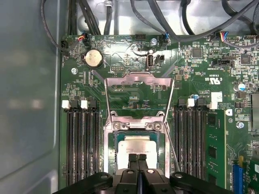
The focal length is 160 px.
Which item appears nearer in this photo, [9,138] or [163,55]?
[9,138]

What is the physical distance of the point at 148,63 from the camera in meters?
0.18

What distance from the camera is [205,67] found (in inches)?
7.47

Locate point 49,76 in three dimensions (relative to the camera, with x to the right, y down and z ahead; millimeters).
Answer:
(-84, -24, 171)

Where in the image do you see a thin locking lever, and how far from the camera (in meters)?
[173, 147], 0.184 meters

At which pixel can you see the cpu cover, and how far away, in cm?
[139,79], 18.4 cm

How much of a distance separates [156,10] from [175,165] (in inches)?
6.42

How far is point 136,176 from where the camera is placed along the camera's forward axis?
0.11 meters

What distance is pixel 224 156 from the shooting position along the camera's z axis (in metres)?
0.15

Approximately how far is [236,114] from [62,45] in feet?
0.71

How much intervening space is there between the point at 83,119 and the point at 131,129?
0.06 meters

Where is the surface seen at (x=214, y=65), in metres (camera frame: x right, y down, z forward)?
(0.101, -0.039, 0.188)

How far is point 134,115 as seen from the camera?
0.19 meters

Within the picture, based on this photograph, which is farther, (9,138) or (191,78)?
(191,78)

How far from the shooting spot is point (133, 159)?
0.15 metres

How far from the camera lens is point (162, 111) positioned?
187 mm

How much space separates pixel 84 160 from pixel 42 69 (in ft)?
0.36

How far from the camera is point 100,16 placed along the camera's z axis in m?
0.21

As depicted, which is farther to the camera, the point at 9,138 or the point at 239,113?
the point at 239,113
